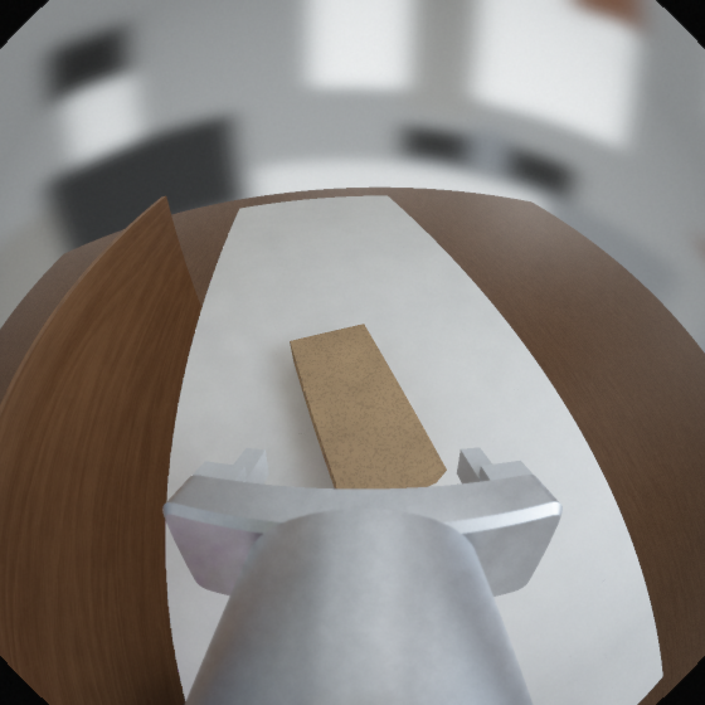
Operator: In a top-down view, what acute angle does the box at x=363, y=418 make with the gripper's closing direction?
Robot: 69°
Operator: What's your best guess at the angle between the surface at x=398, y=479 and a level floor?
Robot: 0°
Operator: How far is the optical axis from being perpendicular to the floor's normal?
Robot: 47°
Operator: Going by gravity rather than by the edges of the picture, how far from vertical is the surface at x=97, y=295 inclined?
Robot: 0°
